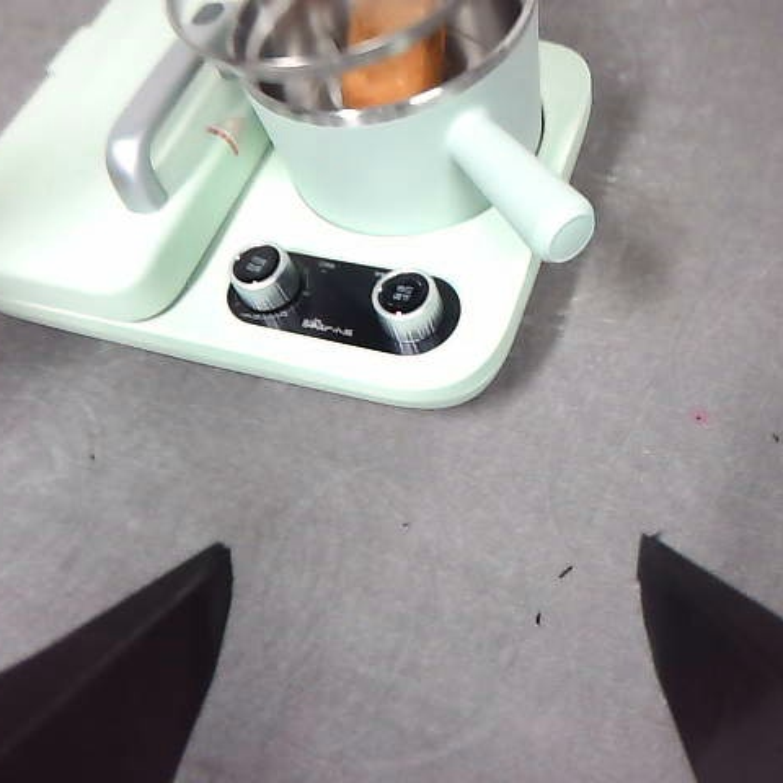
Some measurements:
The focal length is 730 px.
the potato seen at column 392, row 64 less than 9 inches from the end effector fingertips
Yes or no?
=> no
